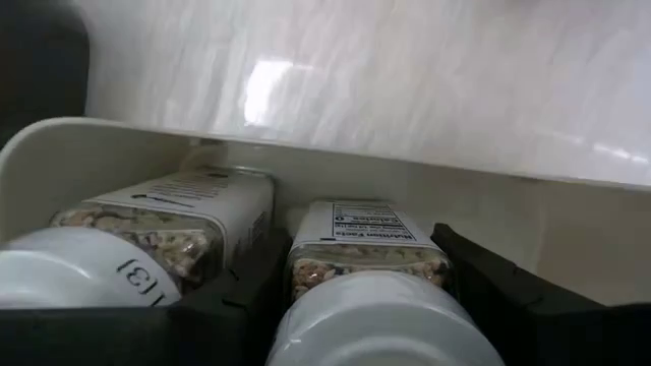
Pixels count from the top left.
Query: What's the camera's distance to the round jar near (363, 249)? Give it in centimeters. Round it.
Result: I'd estimate 8 cm.
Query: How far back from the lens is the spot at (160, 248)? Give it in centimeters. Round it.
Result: I'd estimate 7 cm.
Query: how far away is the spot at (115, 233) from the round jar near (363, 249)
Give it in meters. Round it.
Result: It comes to 0.06 m.
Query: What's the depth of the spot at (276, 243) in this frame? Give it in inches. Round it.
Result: Roughly 4 in from the viewpoint.
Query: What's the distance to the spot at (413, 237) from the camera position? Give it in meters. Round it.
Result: About 0.09 m from the camera.
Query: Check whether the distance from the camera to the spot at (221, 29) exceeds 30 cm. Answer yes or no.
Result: no
